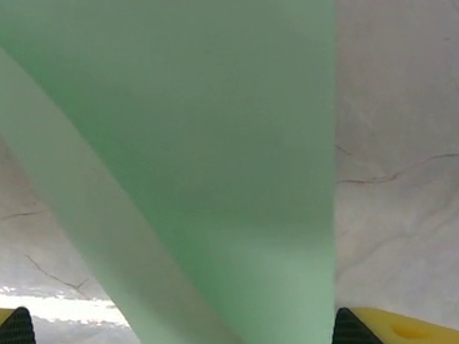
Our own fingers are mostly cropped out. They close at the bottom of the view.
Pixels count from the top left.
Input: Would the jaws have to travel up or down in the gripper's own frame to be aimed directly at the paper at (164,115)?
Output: Up.
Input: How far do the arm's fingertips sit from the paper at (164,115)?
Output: 0.056 m.
